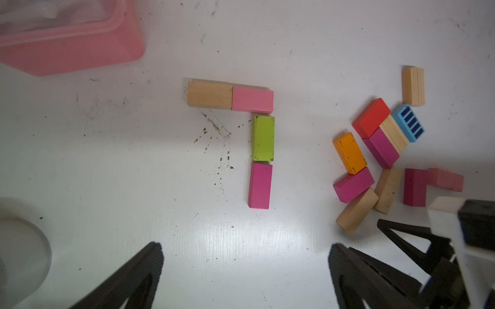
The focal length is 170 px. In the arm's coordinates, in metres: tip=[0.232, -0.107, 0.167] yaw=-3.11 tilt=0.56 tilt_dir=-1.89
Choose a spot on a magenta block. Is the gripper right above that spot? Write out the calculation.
Magenta block: pixel (260, 186)
Going straight down, the gripper lands at: (224, 197)
Gap right in the picture: about 0.049 m
Gap up in the picture: about 0.016 m
Picture right, in the arm's axes = (cos(yaw), sin(yaw)) = (cos(-3.11), sin(-3.11)) = (-1.000, -0.032)
Picture up, in the arm's axes = (-sin(yaw), cos(yaw)) = (0.032, -1.000)
Move = gap right * picture right + gap up * picture up = 0.049 * (-1.000, -0.032) + 0.016 * (0.032, -1.000) = (-0.048, -0.018) m
Target = tip + move = (0.232, -0.107) + (-0.048, -0.018) = (0.184, -0.125) m
Length of the move = sqrt((-0.048)^2 + (-0.018)^2) = 0.051 m
Lined up (within 0.02 m)? 0.051 >= 0.02, so no
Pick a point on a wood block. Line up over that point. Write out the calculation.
Wood block: pixel (207, 94)
Going straight down, the gripper lands at: (224, 197)
Gap right in the picture: about -0.025 m
Gap up in the picture: about 0.133 m
Picture right, in the arm's axes = (cos(yaw), sin(yaw)) = (cos(-3.11), sin(-3.11)) = (-1.000, -0.032)
Picture up, in the arm's axes = (-sin(yaw), cos(yaw)) = (0.032, -1.000)
Move = gap right * picture right + gap up * picture up = -0.025 * (-1.000, -0.032) + 0.133 * (0.032, -1.000) = (0.029, -0.132) m
Target = tip + move = (0.232, -0.107) + (0.029, -0.132) = (0.261, -0.239) m
Length of the move = sqrt(0.029^2 + (-0.132)^2) = 0.135 m
Lined up before moving (within 0.02 m)? 0.135 >= 0.02, so no
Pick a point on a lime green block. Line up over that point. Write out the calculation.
Lime green block: pixel (263, 129)
Going straight down, the gripper lands at: (224, 197)
Gap right in the picture: about 0.054 m
Gap up in the picture: about 0.091 m
Picture right, in the arm's axes = (cos(yaw), sin(yaw)) = (cos(-3.11), sin(-3.11)) = (-1.000, -0.032)
Picture up, in the arm's axes = (-sin(yaw), cos(yaw)) = (0.032, -1.000)
Move = gap right * picture right + gap up * picture up = 0.054 * (-1.000, -0.032) + 0.091 * (0.032, -1.000) = (-0.051, -0.093) m
Target = tip + move = (0.232, -0.107) + (-0.051, -0.093) = (0.181, -0.200) m
Length of the move = sqrt((-0.051)^2 + (-0.093)^2) = 0.106 m
Lined up before moving (within 0.02 m)? 0.106 >= 0.02, so no
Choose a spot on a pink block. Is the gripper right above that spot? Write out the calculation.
Pink block: pixel (354, 183)
Going straight down, the gripper lands at: (224, 197)
Gap right in the picture: about 0.202 m
Gap up in the picture: about 0.015 m
Picture right, in the arm's axes = (cos(yaw), sin(yaw)) = (cos(-3.11), sin(-3.11)) = (-1.000, -0.032)
Picture up, in the arm's axes = (-sin(yaw), cos(yaw)) = (0.032, -1.000)
Move = gap right * picture right + gap up * picture up = 0.202 * (-1.000, -0.032) + 0.015 * (0.032, -1.000) = (-0.202, -0.021) m
Target = tip + move = (0.232, -0.107) + (-0.202, -0.021) = (0.030, -0.128) m
Length of the move = sqrt((-0.202)^2 + (-0.021)^2) = 0.203 m
Lined up (within 0.02 m)? 0.203 >= 0.02, so no
